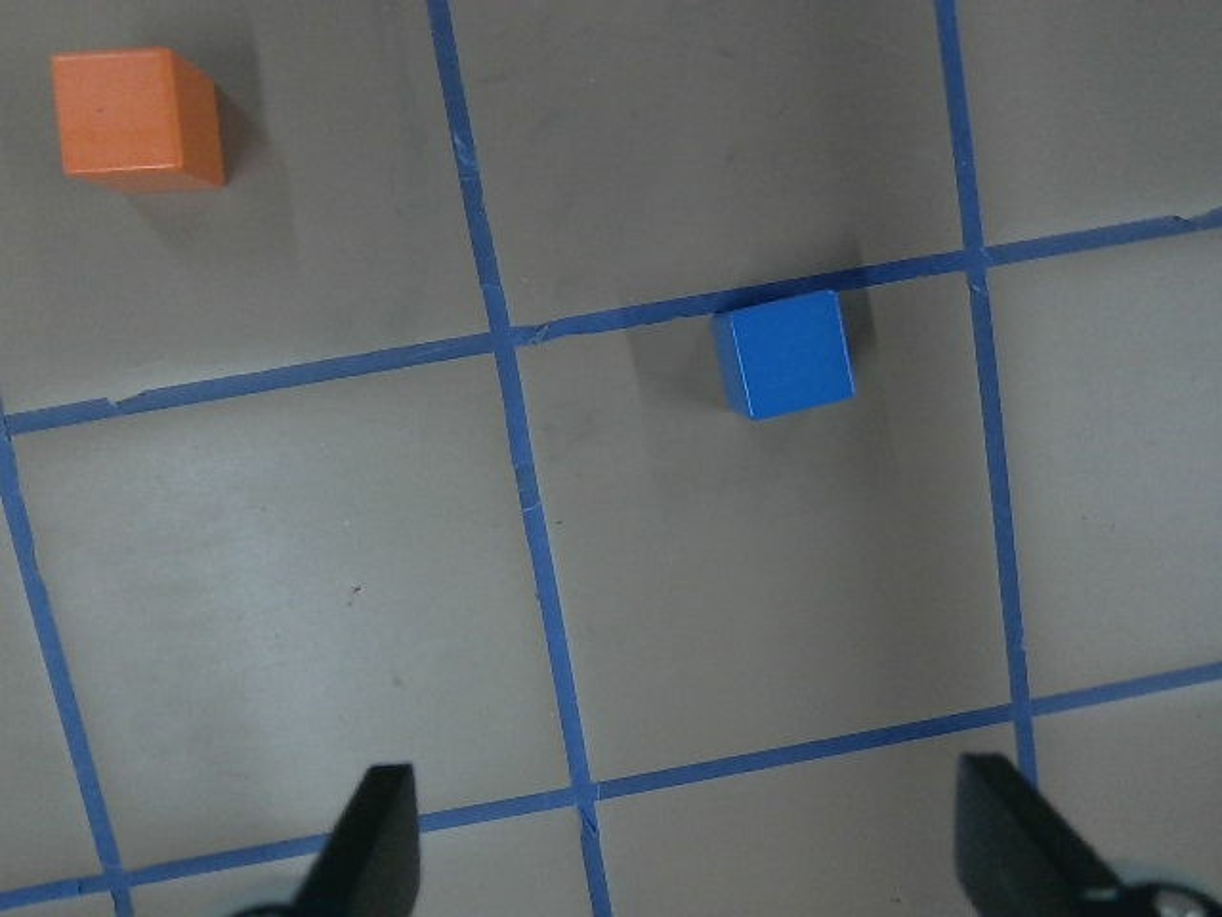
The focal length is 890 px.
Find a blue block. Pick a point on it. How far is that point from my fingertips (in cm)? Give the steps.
Where the fingertips would meet: at (680, 778), depth ≈ 16.0 cm
Blue block: at (783, 348), depth ≈ 39.3 cm
Ahead = object depth - fingertip depth = 39.3 - 16.0 = 23.3 cm
Right of the fingertips ≈ 6.3 cm
Down from the fingertips ≈ -10.6 cm
Straight-line distance = sqrt(ahead^2 + right^2 + down^2) = sqrt(23.3^2 + 6.3^2 + (-10.6)^2) = 26.4 cm
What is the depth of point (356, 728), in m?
0.456
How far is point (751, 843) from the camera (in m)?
0.478
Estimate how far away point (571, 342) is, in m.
0.436
